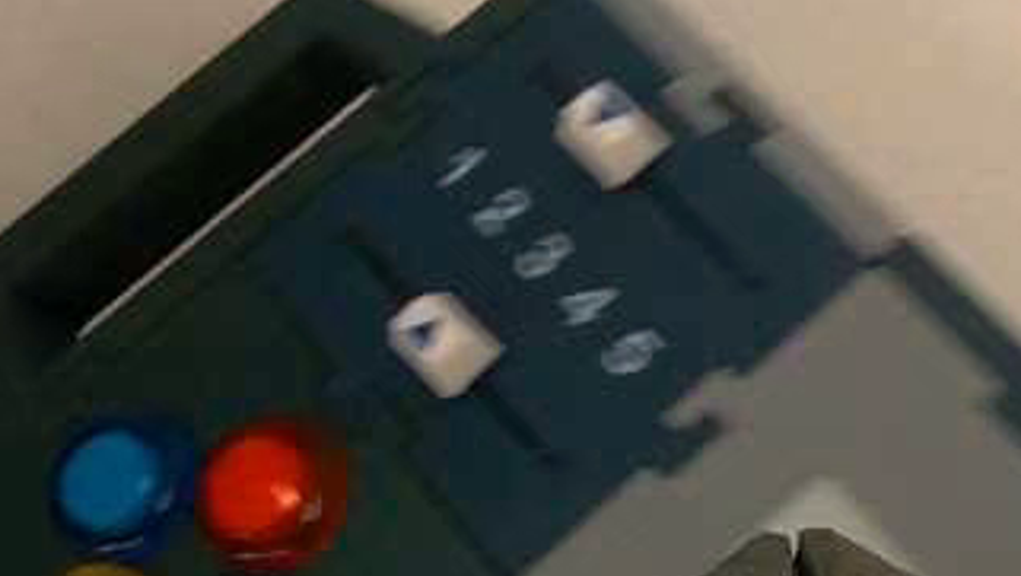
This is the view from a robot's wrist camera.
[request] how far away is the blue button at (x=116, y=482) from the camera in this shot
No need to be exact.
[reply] 28 cm.
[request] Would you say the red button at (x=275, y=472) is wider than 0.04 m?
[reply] No.
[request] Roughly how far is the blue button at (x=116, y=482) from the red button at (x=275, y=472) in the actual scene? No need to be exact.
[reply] Approximately 4 cm.
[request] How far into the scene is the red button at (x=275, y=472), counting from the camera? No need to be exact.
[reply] That's 27 cm.
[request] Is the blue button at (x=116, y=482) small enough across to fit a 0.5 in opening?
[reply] No.
